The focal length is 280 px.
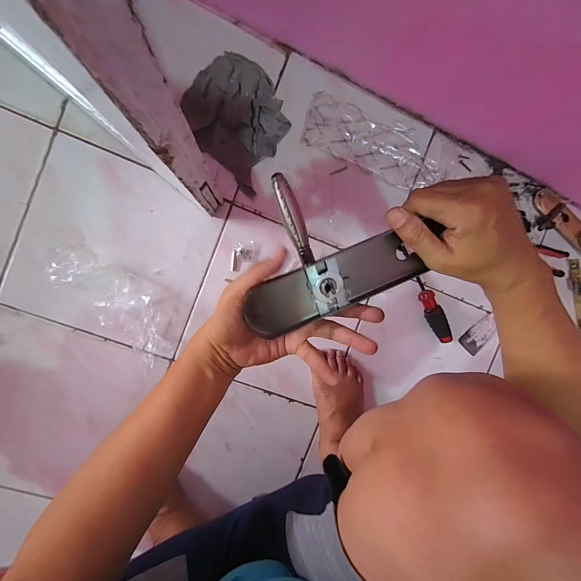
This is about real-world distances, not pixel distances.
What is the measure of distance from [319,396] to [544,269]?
14.99 inches

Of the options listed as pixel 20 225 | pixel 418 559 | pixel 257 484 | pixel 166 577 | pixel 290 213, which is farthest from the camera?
pixel 257 484

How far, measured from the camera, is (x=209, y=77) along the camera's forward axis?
0.441 m

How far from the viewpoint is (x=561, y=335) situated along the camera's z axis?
0.843 feet

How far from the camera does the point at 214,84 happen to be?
1.445 ft

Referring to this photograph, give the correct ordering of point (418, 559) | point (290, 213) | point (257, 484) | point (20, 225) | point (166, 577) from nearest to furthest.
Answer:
point (418, 559)
point (290, 213)
point (166, 577)
point (20, 225)
point (257, 484)

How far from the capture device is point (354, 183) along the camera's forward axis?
20.47 inches

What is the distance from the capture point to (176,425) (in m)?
0.262

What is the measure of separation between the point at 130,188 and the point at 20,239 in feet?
0.641

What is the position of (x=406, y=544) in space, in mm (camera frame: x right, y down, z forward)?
(69, 150, 167)

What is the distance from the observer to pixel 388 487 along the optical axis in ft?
0.616

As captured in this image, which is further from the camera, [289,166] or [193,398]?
[289,166]

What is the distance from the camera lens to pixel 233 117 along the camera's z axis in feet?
1.529

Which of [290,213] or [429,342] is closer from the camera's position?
[290,213]

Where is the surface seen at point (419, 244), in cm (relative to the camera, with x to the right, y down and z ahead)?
(11.1, -4.0, 24.3)

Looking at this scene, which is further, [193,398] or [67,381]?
[67,381]

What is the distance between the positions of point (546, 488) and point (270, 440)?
1.567 ft

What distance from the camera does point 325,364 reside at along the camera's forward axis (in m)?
0.262

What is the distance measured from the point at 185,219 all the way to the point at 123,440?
1.167ft

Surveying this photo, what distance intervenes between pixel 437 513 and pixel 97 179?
59.3 cm

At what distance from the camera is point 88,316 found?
48.1cm

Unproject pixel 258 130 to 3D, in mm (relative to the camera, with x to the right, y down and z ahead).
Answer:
(-53, -268, 473)

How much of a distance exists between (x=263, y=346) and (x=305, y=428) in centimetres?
33.2
